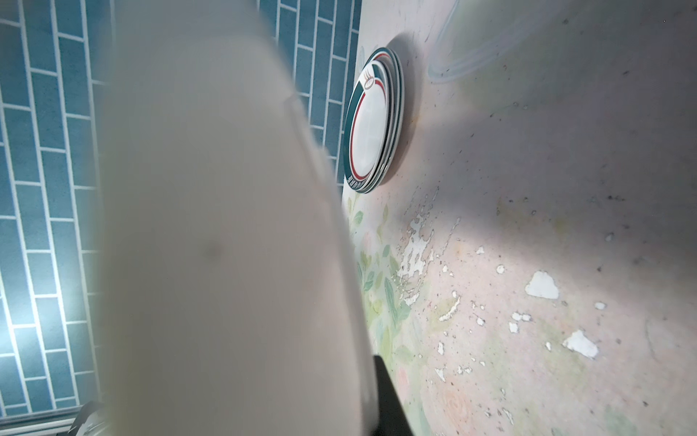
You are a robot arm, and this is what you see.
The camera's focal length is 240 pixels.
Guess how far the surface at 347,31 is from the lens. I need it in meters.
Approximately 0.564 meters
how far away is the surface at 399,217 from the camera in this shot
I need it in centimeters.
Approximately 34.1 centimeters
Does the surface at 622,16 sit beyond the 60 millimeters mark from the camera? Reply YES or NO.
YES
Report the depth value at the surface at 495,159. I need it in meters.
Approximately 0.203 meters
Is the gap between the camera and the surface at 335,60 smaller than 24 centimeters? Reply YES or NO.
NO
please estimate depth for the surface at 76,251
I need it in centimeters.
Approximately 50.7 centimeters
